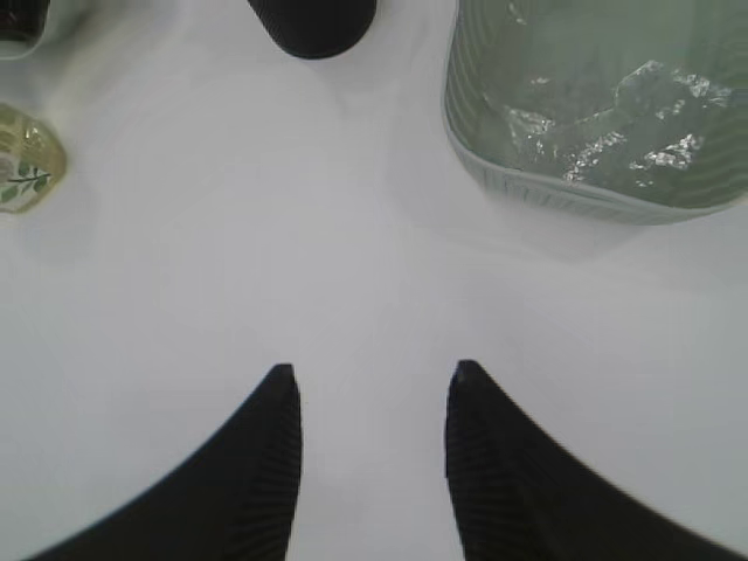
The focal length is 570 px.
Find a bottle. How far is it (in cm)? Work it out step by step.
Position in the image: (22, 159)
Edges: (33, 117), (33, 206)
Apparent span = 206 - 117 = 89 px
Real span ≈ 6.0 cm
Depth = focal length × real span / apparent span = 570 × 6.0 / 89 = 38.4 cm
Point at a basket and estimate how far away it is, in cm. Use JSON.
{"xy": [469, 152], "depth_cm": 26.0}
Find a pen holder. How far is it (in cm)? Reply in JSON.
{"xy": [312, 25], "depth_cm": 33.8}
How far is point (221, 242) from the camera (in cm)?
37.6
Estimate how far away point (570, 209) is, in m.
0.322
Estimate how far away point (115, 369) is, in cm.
37.7
